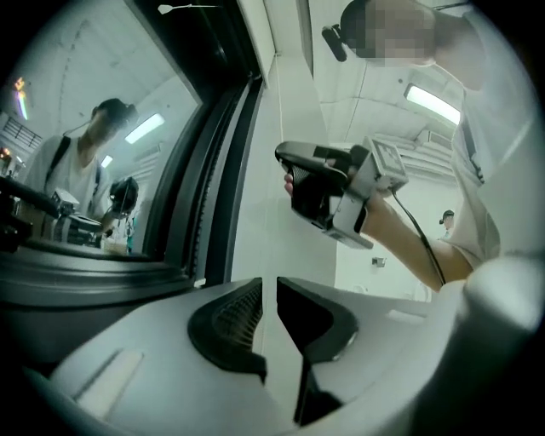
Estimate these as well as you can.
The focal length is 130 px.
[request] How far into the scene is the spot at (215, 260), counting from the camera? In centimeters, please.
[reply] 25.4 centimeters
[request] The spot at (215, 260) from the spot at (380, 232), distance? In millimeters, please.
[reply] 302 millimeters
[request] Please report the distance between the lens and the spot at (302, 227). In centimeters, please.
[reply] 26.9 centimeters
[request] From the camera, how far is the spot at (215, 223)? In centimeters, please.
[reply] 27.3 centimeters
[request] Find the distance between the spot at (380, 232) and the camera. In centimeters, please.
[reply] 15.1 centimeters
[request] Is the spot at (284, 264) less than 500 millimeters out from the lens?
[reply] yes
